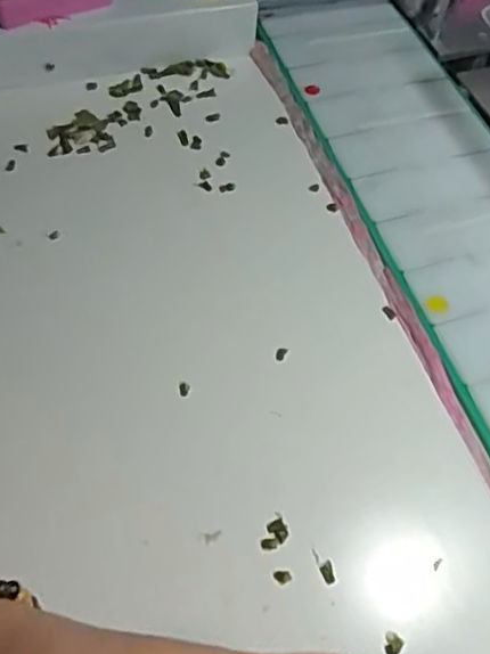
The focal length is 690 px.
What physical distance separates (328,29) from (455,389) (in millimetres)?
310

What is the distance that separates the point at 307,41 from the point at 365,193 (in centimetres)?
15.3

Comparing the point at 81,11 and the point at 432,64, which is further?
the point at 432,64

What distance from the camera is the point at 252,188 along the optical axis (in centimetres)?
44.0

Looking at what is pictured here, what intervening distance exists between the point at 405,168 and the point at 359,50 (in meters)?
0.124

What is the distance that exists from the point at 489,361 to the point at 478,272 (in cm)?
5.9

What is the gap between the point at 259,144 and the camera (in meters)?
0.459

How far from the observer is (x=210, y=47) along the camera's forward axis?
0.491 meters

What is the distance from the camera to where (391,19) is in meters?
0.531

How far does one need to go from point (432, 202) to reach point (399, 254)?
51 mm

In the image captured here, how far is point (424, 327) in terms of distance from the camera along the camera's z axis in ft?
1.268

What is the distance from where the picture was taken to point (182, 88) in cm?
48.1

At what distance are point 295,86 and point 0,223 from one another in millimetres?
227

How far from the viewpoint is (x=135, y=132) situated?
461mm

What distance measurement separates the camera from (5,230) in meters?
0.410

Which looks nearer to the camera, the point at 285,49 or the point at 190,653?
the point at 190,653

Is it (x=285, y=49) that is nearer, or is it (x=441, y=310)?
(x=441, y=310)

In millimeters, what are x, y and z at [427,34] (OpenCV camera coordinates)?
(147, -235, 532)

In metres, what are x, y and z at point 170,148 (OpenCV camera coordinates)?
(-0.050, -0.121, 0.454)

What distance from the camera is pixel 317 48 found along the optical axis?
0.503 metres

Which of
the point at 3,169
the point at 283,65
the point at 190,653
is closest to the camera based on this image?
the point at 190,653

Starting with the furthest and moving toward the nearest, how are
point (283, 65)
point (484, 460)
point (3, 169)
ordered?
point (283, 65) > point (3, 169) > point (484, 460)

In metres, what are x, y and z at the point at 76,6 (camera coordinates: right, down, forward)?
(-0.113, -0.217, 0.448)
